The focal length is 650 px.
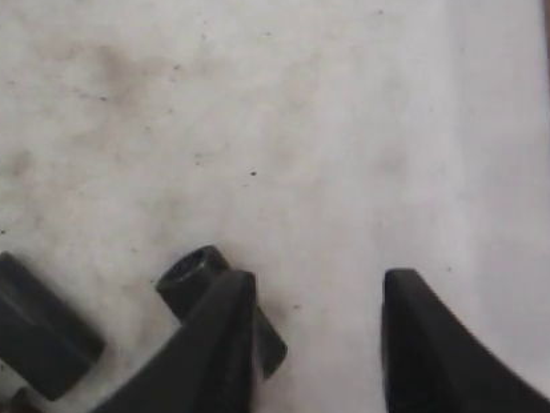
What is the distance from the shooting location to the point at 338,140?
0.566 feet

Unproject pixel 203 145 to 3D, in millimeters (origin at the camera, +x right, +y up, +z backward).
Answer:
(-19, 16, -169)

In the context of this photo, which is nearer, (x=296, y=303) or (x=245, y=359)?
(x=245, y=359)

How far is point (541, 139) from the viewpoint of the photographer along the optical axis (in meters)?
0.179

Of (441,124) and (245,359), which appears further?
(441,124)

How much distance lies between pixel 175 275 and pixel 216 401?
0.273 ft

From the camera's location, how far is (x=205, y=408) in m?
0.078

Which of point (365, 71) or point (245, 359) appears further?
point (365, 71)

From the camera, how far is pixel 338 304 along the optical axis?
18.0 cm

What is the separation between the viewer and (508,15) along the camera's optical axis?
0.172m

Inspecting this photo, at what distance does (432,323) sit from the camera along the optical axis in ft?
0.312

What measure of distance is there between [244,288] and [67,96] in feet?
0.269

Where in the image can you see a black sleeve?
[191, 272]

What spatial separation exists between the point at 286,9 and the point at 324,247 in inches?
2.51

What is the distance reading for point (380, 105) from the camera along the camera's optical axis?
0.566ft

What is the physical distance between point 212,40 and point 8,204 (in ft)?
0.209

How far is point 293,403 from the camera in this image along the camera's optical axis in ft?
0.600

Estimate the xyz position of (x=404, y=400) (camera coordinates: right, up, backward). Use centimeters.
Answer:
(2.0, -2.9, -10.3)
